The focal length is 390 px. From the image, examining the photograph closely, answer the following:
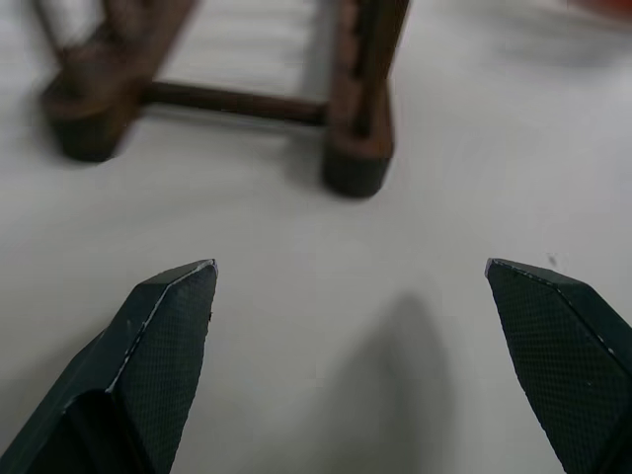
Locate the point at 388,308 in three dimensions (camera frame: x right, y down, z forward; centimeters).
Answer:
(2.2, 2.1, 11.8)

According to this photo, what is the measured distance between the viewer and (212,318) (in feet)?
0.344

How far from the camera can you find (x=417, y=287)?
0.406 feet

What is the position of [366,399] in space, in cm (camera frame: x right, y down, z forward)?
(1.3, 4.2, 10.1)

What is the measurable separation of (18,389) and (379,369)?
0.088m

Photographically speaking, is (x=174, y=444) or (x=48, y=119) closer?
(x=174, y=444)

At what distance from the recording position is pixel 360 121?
13.6cm

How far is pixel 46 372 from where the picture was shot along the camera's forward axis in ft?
0.303

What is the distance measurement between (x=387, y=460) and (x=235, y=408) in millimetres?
39

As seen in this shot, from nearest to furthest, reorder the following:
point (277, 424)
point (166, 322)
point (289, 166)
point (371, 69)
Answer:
point (166, 322) → point (277, 424) → point (371, 69) → point (289, 166)

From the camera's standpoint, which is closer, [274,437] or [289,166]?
[274,437]

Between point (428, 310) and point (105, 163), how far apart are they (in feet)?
0.396

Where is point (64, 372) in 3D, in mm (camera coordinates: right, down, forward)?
(-39, 21, 60)

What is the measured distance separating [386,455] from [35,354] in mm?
89

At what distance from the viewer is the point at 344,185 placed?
14.3 centimetres

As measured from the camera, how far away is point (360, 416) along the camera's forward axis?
0.098 meters

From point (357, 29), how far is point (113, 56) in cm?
10.7

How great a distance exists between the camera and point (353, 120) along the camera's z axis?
0.140m

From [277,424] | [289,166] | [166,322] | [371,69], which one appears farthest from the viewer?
[289,166]

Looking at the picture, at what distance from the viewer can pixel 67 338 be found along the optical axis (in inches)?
3.85

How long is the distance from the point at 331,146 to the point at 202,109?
0.058 meters

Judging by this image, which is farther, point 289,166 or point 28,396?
point 289,166

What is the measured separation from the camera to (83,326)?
0.100 metres
